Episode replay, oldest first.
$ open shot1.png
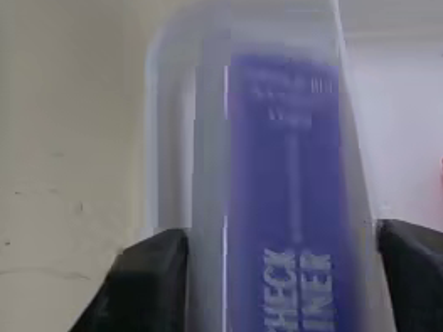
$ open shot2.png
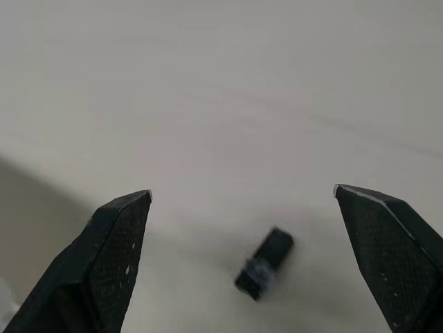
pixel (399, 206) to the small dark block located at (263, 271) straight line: 3.1 in
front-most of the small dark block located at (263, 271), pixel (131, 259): pixel (131, 259)
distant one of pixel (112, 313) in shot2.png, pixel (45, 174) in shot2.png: pixel (45, 174) in shot2.png
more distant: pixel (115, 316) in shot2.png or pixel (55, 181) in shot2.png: pixel (55, 181) in shot2.png
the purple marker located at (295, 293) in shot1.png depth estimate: 3.5 in
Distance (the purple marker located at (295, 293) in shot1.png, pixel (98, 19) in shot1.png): 3.6 in
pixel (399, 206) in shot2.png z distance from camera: 2.8 in
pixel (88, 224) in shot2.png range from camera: 2.7 in
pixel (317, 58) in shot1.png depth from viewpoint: 4.5 in
